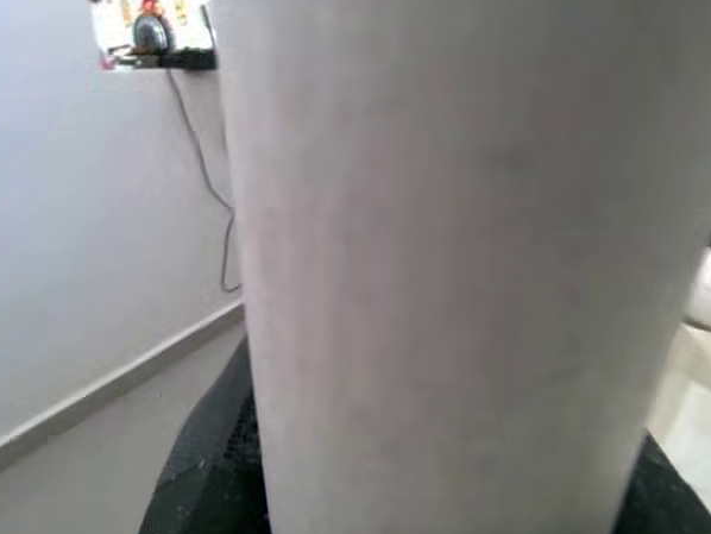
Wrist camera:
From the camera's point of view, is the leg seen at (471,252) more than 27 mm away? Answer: Yes.
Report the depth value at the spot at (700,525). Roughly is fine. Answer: Approx. 62 mm.
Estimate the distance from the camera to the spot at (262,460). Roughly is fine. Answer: Approx. 65 mm.
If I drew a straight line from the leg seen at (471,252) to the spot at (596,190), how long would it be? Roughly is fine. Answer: Approx. 13 mm.
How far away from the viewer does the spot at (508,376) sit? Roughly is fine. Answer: Approx. 54 mm.
